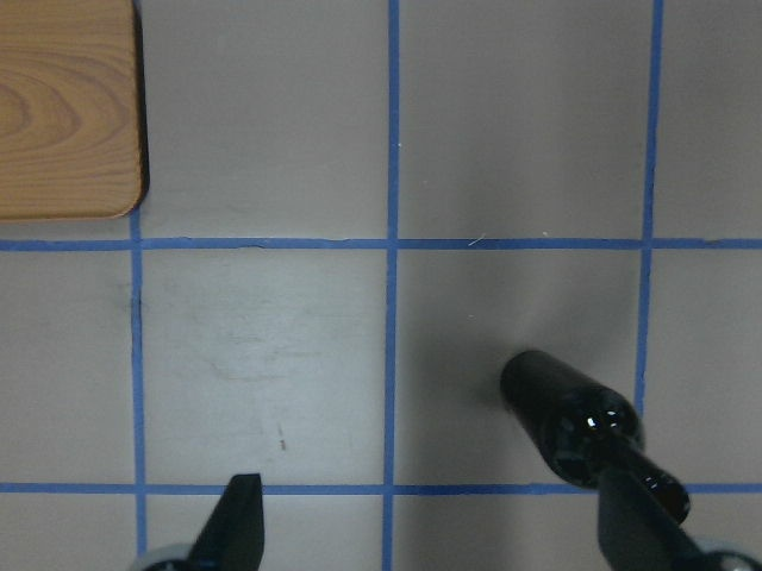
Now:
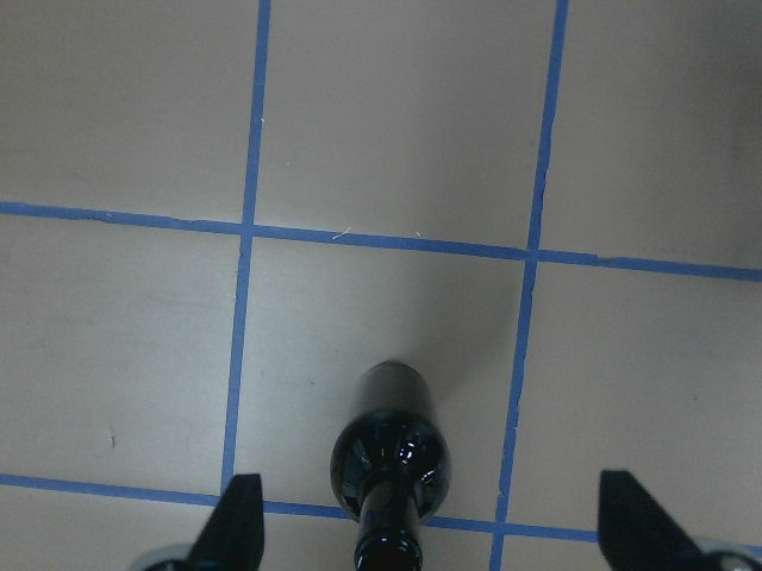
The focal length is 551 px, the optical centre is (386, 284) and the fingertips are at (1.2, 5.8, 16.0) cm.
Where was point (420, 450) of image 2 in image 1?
[620, 415]
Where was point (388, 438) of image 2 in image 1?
[590, 410]
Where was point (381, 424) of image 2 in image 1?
[576, 401]
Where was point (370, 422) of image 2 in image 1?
[566, 401]
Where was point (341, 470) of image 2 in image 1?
[552, 442]
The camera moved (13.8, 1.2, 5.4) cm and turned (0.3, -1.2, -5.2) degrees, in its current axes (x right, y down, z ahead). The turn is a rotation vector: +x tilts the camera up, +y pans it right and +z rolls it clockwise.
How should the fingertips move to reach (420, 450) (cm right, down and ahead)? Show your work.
Match in image 1: (620, 415)
Lens distortion: small
Without the rotation = (620, 415) rotated by (-0.3, 1.2, 5.2) degrees = (621, 441)
Shift in x = 621 - 420 = 201 px
Pixels from centre = 621 - 386 = 235 px
Depth = (focal length · move right - pixels from centre · move ahead) / shift = (551 · 13.8 - 235 · 5.4) / 201 = (7603.8 - 1269) / 201 = 6334.8 / 201 = 31.5 cm
Right of the camera = (x - centre x) · depth / focal length = (420 - 386) · 31.5 / 551 = 1.9 cm
Down from the camera = (y - centre y) · depth / focal length = (450 - 284) · 31.5 / 551 = 9.5 cm
From the fingertips = (right, down, depth) - fingertips = (1.9, 9.5, 31.5) - (1.2, 5.8, 16.0) = (0.7, 3.7, 15.5) cm
Is that point where the fingertips would close? no
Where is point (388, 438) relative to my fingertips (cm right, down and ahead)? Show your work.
Match in image 1: (590, 410)
Lens distortion: small
Without the rotation = (590, 410) rotated by (-0.3, 1.2, 5.2) degrees = (591, 433)
Shift in x = 591 - 388 = 203 px
Pixels from centre = 591 - 386 = 205 px
Depth = (focal length · move right - pixels from centre · move ahead) / shift = (551 · 13.8 - 205 · 5.4) / 203 = (7603.8 - 1107) / 203 = 6496.8 / 203 = 32.0 cm
Right of the camera = (x - centre x) · depth / focal length = (388 - 386) · 32.0 / 551 = 0.1 cm
Down from the camera = (y - centre y) · depth / focal length = (438 - 284) · 32.0 / 551 = 8.9 cm
From the fingertips = (right, down, depth) - fingertips = (0.1, 8.9, 32.0) - (1.2, 5.8, 16.0) = (-1.1, 3.1, 16.0) cm
Is that point where the fingertips would close? no
